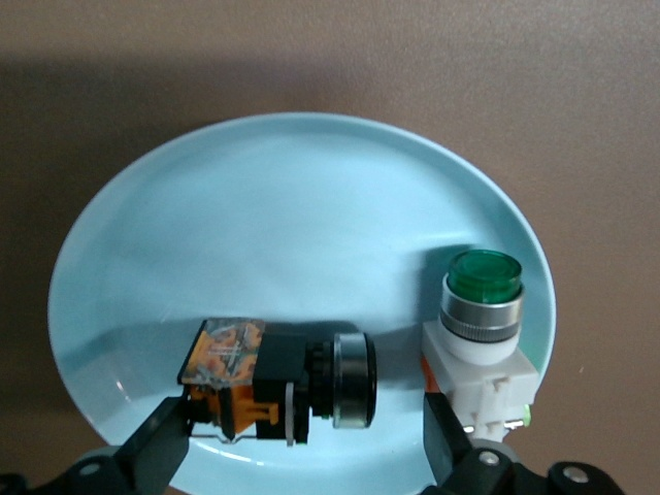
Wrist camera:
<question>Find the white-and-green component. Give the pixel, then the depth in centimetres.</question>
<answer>x=481, y=328, 13.6 centimetres</answer>
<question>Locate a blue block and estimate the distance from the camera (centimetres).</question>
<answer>Not visible.</answer>
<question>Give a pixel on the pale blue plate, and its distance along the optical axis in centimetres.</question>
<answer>x=288, y=216, 13.8 centimetres</answer>
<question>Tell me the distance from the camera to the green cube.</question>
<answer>Not in view.</answer>
